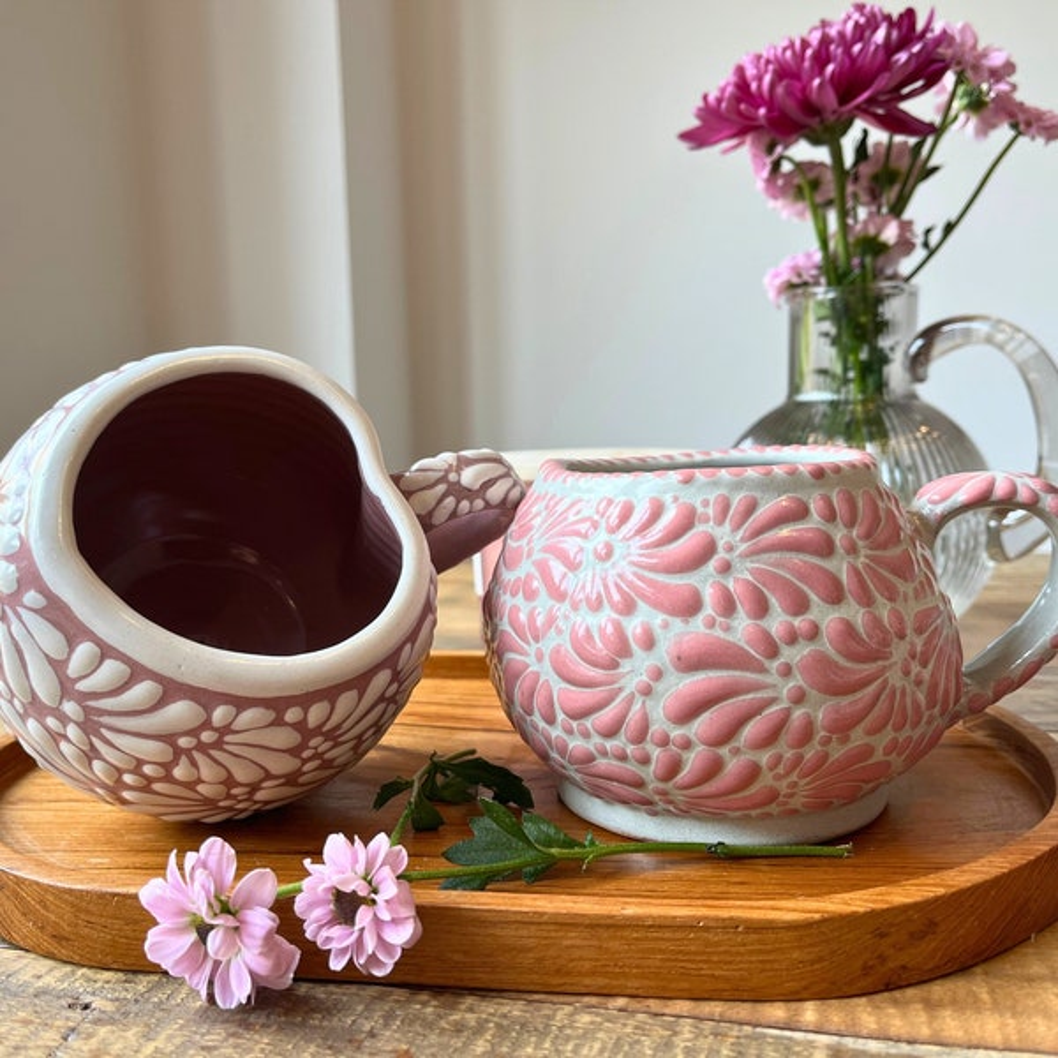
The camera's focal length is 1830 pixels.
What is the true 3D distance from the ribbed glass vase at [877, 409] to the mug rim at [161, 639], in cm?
Somewhere around 33.4 cm.
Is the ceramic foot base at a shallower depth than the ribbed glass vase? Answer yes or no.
Yes.
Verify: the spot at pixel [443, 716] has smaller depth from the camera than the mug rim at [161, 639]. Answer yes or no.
No.
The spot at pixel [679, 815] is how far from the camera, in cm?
It's 38.1 cm away.
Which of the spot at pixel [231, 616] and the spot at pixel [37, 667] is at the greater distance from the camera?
Farther: the spot at pixel [231, 616]
